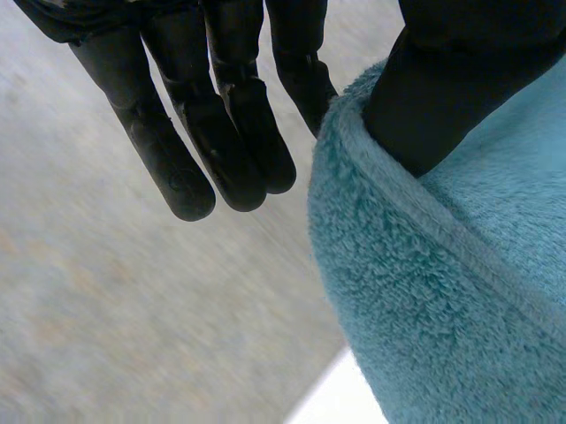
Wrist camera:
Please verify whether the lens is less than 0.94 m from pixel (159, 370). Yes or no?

Yes

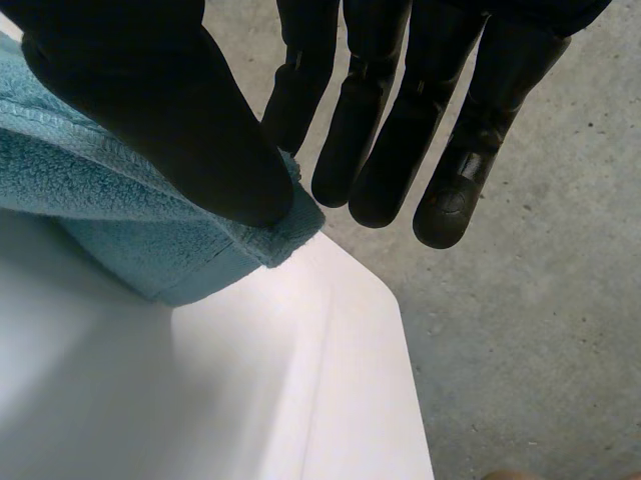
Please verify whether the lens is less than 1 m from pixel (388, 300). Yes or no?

Yes

